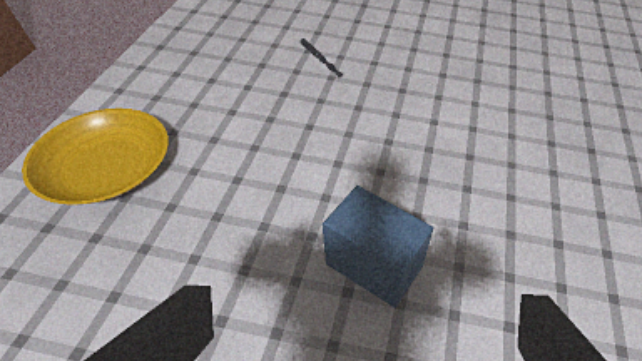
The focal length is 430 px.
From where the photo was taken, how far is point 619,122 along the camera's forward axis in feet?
1.359

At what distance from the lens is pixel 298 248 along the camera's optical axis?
0.344 metres

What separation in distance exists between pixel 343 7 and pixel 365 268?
1.320 feet

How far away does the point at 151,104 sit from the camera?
460 millimetres

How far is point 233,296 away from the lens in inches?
12.70

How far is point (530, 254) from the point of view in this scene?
32.5 cm

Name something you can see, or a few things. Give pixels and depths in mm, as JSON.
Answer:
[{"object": "block", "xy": [375, 244], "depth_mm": 273}, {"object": "bowl", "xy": [94, 156], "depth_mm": 413}]

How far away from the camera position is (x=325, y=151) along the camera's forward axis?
0.409 m

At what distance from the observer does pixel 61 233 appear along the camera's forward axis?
1.206 ft

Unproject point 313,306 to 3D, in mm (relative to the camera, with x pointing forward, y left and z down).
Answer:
(313, 4, 91)

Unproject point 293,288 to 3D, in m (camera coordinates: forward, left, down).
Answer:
(0.323, 0.019, 0.080)

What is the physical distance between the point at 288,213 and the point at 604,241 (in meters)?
0.268

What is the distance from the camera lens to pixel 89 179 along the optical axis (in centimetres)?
39.6
